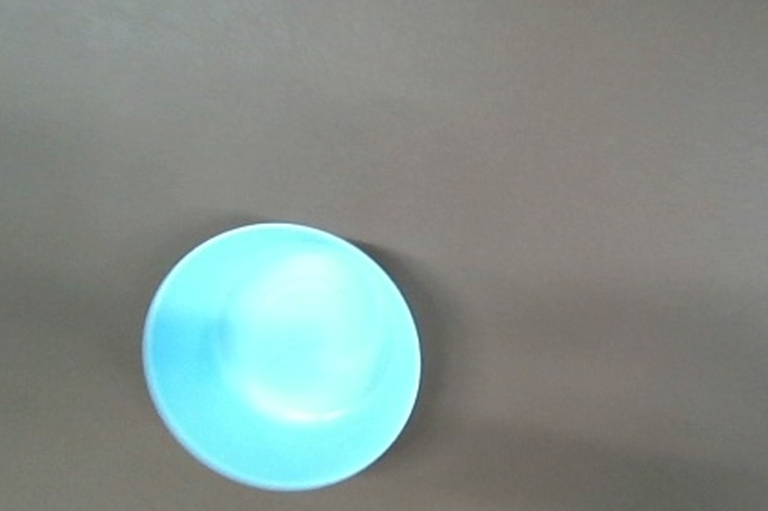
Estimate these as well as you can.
the blue bowl depth from viewpoint - 0.34 meters
width of the blue bowl in scene - 0.12 meters
